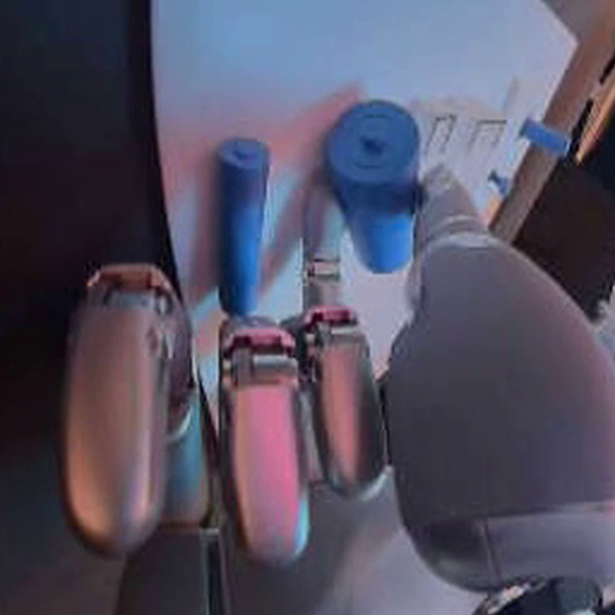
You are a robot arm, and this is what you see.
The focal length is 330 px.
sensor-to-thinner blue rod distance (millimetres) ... 95
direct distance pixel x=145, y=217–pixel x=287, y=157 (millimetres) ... 50
